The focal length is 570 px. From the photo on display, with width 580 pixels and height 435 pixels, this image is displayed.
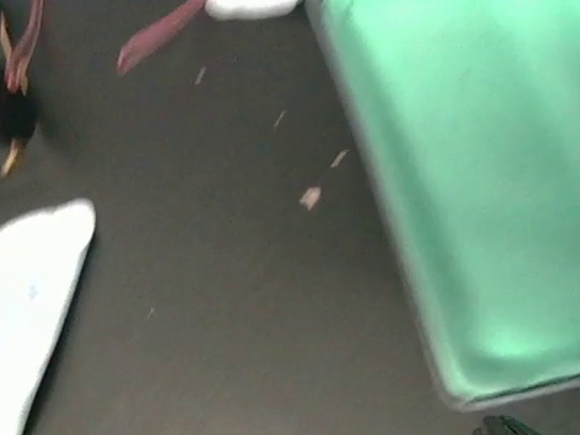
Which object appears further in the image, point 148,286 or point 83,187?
point 83,187

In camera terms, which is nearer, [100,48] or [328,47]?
[328,47]

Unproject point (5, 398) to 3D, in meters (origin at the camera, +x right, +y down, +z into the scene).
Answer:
(-0.142, 0.090, 0.263)

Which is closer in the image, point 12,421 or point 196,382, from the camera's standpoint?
point 196,382

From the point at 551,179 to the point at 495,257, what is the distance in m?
0.03

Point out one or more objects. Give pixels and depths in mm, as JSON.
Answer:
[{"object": "open case", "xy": [503, 161], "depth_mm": 199}]

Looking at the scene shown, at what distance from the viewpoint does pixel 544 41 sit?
0.663 feet

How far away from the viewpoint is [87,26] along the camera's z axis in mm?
291

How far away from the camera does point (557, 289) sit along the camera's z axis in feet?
0.61

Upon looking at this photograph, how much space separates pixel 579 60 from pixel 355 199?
0.275 ft

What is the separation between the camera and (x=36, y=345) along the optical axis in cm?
26.2

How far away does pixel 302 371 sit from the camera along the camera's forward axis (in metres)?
0.21

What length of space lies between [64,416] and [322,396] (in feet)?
0.42

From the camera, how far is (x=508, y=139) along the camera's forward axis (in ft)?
0.66

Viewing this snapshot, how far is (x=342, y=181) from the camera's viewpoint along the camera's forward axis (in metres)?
0.22

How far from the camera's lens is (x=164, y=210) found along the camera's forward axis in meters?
0.25

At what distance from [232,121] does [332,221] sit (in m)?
0.06

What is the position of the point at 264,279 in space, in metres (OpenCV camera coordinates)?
(-0.010, 0.024, 0.225)
